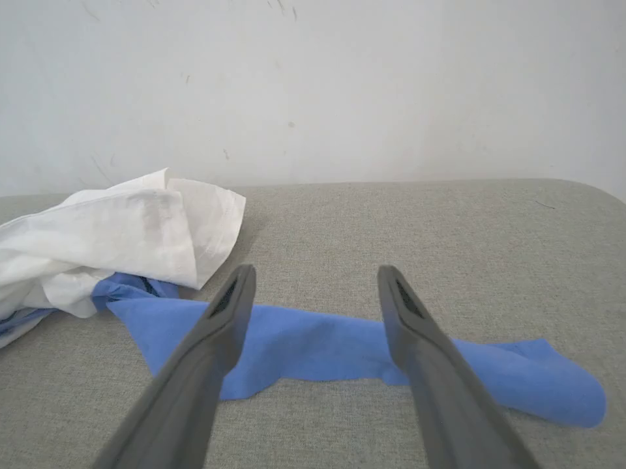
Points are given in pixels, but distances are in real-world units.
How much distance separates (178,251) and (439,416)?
0.240 m

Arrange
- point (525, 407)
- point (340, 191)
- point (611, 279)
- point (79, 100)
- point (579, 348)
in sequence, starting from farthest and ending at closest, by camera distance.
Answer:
point (79, 100), point (340, 191), point (611, 279), point (579, 348), point (525, 407)

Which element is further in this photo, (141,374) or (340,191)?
(340,191)

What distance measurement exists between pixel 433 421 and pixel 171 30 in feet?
1.858

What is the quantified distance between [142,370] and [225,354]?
7.35 inches

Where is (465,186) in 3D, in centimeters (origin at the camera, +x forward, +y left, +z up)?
(42.6, -20.3, 6.4)

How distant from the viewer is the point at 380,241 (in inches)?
12.67

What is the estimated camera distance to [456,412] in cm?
6.1

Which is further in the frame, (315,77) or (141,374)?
(315,77)

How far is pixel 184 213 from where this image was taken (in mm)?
268

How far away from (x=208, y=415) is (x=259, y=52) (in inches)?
19.95

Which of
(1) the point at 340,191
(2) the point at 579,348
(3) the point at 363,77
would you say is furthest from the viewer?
(3) the point at 363,77

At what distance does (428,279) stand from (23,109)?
0.731m

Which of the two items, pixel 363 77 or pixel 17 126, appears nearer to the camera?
pixel 363 77

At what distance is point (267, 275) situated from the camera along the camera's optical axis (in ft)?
0.961

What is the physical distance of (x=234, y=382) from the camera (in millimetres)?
203

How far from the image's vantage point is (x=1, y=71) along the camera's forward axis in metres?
0.522

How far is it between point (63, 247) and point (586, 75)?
2.176 ft

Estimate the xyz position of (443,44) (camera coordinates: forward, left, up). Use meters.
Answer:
(0.439, -0.181, 0.265)

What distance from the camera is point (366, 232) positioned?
1.105 ft

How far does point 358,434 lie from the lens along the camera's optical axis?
0.618ft

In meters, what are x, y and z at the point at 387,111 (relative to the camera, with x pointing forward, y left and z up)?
(0.506, -0.118, 0.194)

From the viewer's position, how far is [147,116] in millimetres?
549
